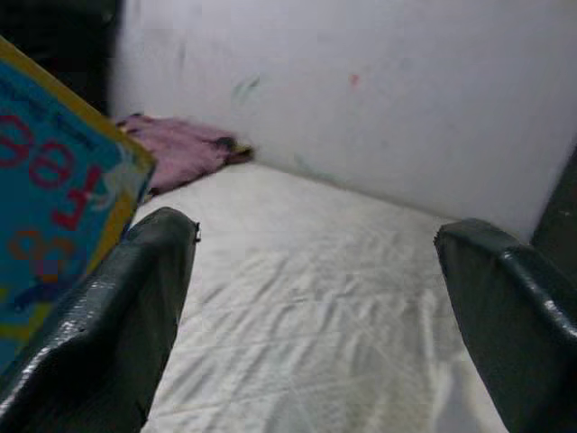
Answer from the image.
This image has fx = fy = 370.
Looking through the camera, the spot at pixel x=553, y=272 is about 0.067 metres away.
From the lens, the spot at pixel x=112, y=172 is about 0.235 metres away.
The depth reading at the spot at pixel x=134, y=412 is 0.068 metres.
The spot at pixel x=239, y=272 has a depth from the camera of 0.786 metres.
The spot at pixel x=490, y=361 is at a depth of 0.078 metres.
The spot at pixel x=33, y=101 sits 0.193 metres from the camera.
